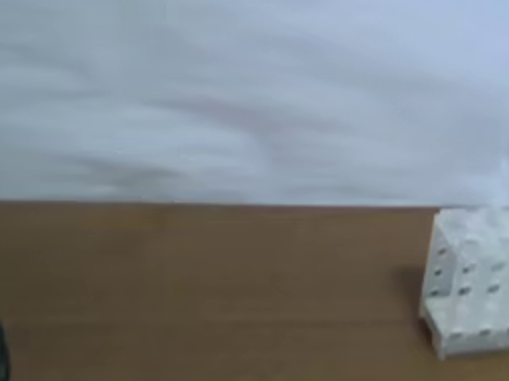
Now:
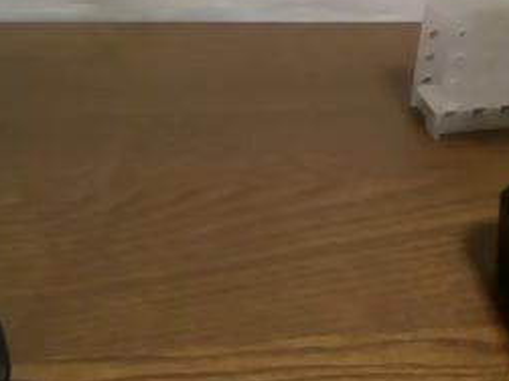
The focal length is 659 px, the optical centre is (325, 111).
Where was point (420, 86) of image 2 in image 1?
[428, 298]
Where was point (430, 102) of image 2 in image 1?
[437, 321]
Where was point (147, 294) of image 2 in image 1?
out of view
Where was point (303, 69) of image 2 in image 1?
[314, 267]
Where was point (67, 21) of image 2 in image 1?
[92, 201]
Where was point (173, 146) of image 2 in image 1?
[182, 364]
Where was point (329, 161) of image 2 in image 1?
out of view
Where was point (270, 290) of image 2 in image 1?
out of view
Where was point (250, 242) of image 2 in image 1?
out of view
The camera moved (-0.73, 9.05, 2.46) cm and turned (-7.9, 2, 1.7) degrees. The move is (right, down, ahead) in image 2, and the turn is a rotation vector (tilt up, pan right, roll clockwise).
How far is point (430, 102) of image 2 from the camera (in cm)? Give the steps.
Same point in image 1: (437, 321)
Lens distortion: small
Corrected for the turn = (437, 321) rotated by (7.9, -2, -1.7) degrees = (415, 221)
Parallax in y = 221 - 102 = 119 px
Pixels from centre = 221 - 111 = 110 px
Depth = (focal length * move down - pixels from centre * move ahead) / parallax = (659 * 9.05 - 110 * 2.46) / 119 = (5963.95 - 270.6) / 119 = 5693.35 / 119 = 47.8 cm
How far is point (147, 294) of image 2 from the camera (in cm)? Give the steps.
Same point in image 1: out of view, so can't triangulate
Depth: about 33.1 cm
